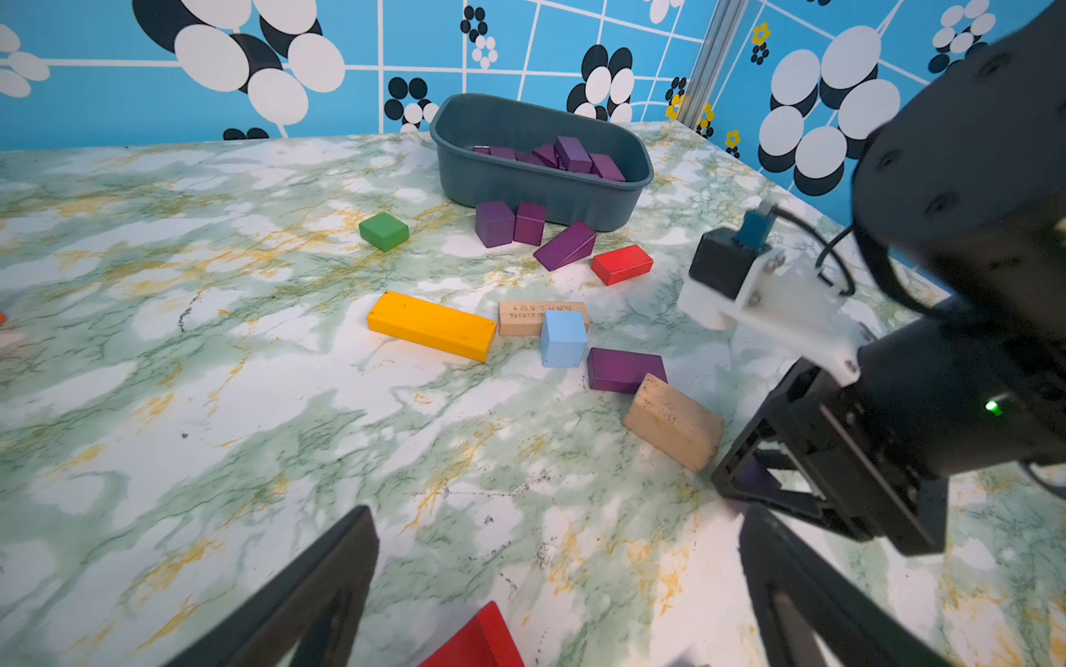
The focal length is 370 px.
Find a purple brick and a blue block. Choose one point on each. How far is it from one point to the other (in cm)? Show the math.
Purple brick: at (619, 369), depth ≈ 31.2 cm
Blue block: at (564, 337), depth ≈ 30.3 cm
Difference in the image plane ≈ 5.3 cm
Depth difference = 31.2 - 30.3 = 0.9 cm
Straight-line distance = √(difference in the image plane² + depth difference²) = √(5.3² + 0.9²) = 5.4 cm
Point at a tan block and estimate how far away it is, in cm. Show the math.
Position in the image: (668, 418)
Edges: (658, 448), (691, 398)
Apparent size = √((691 - 658)² + (448 - 398)²) = 60 px
Actual size ≈ 4.2 cm
Depth = focal length · actual size / apparent size = 370 · 4.2 / 60 = 25.9 cm
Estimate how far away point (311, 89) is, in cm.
46.0
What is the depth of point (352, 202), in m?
0.437
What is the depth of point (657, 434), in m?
0.276
